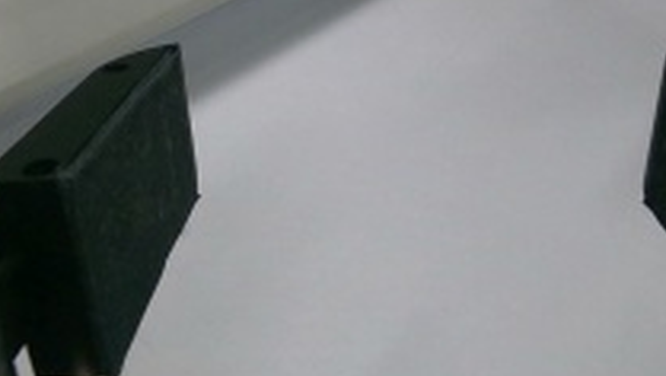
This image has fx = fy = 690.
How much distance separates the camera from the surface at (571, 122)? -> 32.6 cm
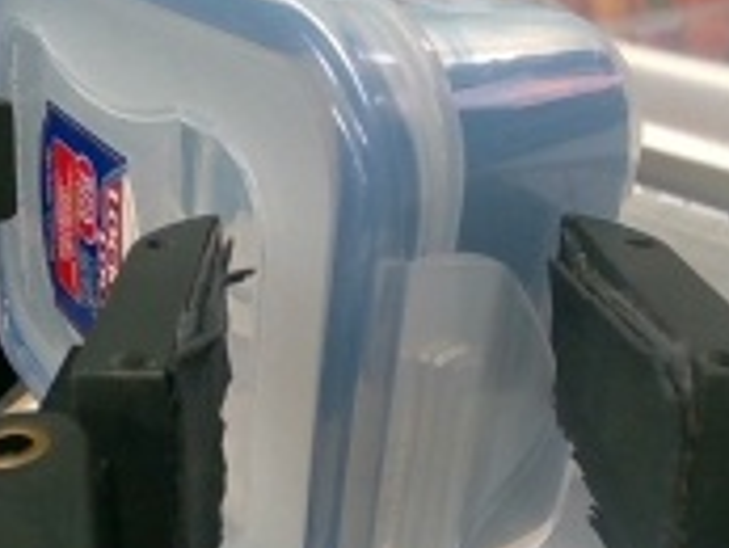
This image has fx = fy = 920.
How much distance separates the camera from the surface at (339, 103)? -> 8.3 cm
